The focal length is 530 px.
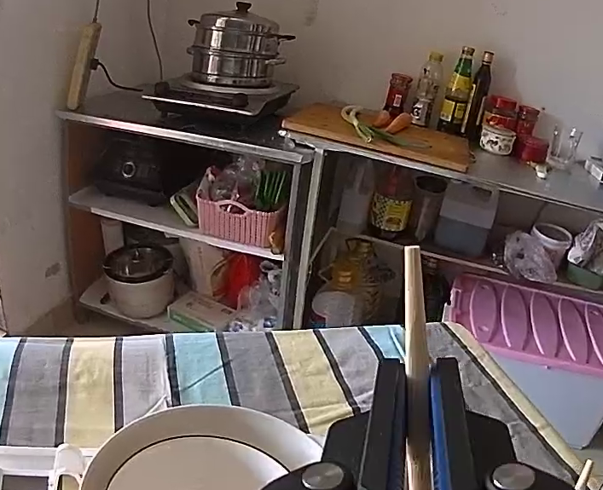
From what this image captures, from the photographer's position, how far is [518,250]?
144.8 cm

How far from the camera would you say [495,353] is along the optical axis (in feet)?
3.953

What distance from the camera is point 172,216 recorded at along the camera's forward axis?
141.7cm

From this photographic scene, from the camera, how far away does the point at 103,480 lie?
0.265 meters

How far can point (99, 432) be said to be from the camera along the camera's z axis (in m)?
0.387

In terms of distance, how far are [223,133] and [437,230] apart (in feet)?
2.259

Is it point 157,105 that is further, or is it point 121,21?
point 121,21

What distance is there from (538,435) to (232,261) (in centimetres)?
128.9

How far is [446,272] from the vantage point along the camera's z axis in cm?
157.2

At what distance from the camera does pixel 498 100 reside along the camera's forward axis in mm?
1403

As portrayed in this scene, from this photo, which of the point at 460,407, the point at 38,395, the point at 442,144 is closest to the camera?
the point at 460,407

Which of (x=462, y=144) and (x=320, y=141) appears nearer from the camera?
(x=320, y=141)

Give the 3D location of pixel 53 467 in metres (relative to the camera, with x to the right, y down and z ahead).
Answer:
(-0.195, 0.162, 0.339)

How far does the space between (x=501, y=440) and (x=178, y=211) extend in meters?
1.369

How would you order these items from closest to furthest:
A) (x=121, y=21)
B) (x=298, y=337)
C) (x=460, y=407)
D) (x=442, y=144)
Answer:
(x=460, y=407)
(x=298, y=337)
(x=442, y=144)
(x=121, y=21)

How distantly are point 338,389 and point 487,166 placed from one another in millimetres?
908

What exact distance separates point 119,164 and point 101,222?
0.236m

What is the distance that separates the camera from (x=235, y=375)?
1.560ft

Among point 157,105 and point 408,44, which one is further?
point 408,44

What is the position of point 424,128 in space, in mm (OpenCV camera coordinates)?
(332, -324, 1395)

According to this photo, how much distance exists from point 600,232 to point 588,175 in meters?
0.172

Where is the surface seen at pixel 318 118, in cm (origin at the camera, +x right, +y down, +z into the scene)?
(3.7, -31.8, 129.8)

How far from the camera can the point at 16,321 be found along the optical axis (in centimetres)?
136.6
